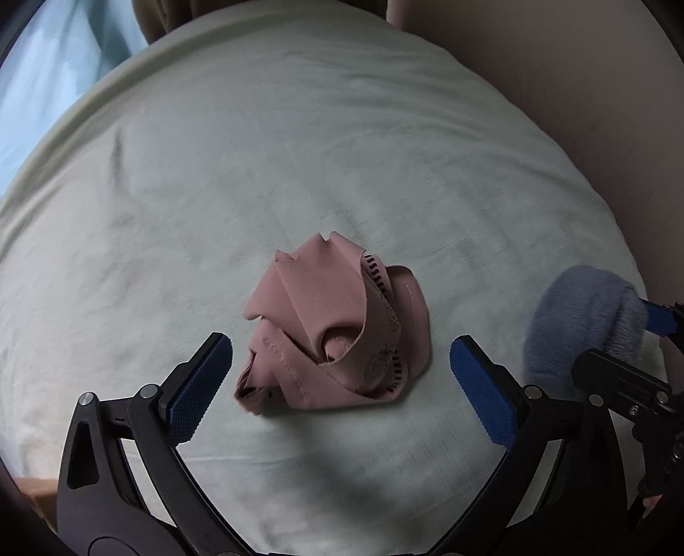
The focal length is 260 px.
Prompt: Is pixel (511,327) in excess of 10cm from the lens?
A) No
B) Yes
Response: B

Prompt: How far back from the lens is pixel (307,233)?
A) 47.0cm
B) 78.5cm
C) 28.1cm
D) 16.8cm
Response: D

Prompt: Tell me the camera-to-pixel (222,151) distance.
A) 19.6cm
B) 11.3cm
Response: A

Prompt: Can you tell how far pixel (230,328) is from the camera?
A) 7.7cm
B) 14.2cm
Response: B

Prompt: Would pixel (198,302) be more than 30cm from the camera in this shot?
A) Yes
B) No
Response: B

